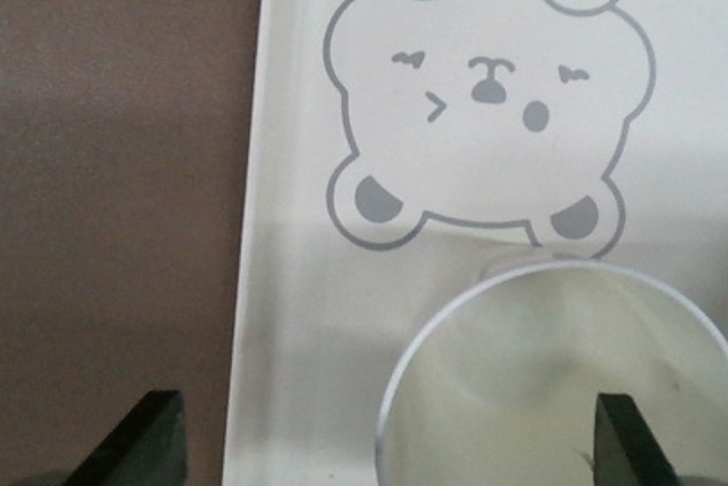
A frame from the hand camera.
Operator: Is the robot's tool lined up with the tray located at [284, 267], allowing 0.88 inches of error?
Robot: no
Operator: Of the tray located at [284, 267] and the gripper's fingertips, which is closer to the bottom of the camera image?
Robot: the gripper's fingertips
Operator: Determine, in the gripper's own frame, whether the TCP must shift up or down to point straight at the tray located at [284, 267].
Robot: up
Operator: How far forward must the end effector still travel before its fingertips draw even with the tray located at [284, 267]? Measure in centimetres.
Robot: 5.5 centimetres
